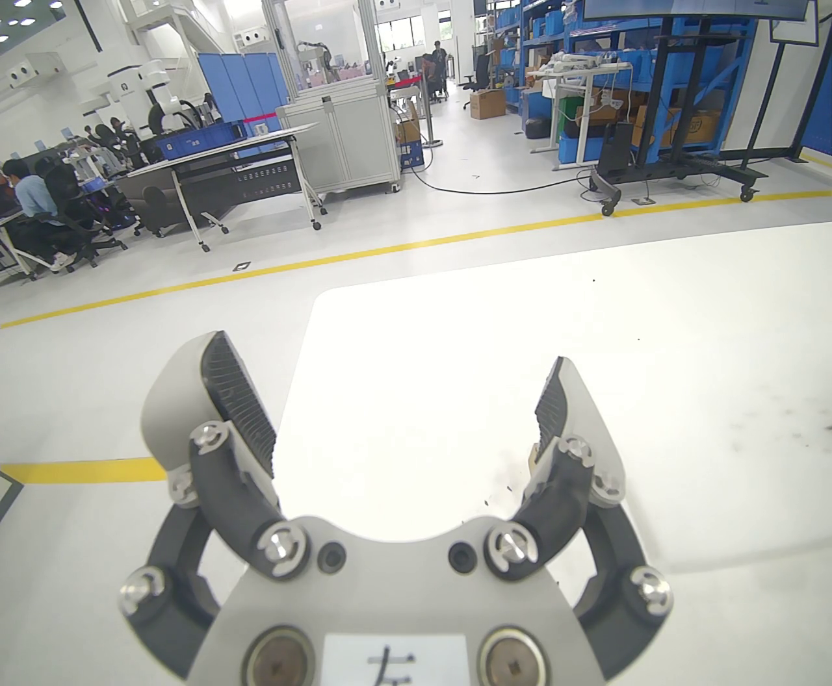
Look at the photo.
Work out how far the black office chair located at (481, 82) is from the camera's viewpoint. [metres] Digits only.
5.718
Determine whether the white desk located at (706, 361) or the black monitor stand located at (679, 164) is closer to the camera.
white desk
